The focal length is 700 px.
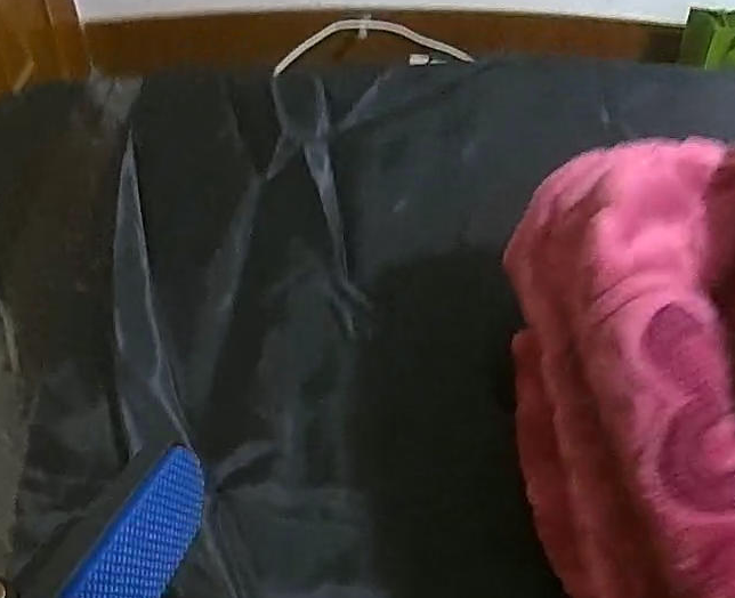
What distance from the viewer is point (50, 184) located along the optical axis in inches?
16.51

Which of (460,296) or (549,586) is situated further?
(460,296)

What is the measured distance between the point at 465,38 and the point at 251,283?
1.444 meters

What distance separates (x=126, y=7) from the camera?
5.354ft

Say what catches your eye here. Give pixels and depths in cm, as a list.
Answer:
- black-covered bed (299, 264): 37.1 cm
- black sheet (299, 332): 34.5 cm

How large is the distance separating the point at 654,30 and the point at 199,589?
5.522 feet

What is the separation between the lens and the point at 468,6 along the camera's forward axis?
5.165ft

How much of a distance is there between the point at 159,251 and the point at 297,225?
80 mm

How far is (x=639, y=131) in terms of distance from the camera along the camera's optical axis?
41.9 centimetres

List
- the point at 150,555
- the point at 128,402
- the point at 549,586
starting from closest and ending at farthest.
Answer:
the point at 150,555, the point at 549,586, the point at 128,402

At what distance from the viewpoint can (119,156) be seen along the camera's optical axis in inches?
16.89

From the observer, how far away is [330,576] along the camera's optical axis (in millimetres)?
274

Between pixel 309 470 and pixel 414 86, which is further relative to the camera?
pixel 414 86

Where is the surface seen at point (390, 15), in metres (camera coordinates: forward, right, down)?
(1.603, 0.041, -0.680)

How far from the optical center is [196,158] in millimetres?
423

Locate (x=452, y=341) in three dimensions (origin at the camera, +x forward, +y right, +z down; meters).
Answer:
(0.338, 0.041, 0.021)

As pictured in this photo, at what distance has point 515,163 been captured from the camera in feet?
1.333

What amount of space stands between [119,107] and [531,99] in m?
0.285
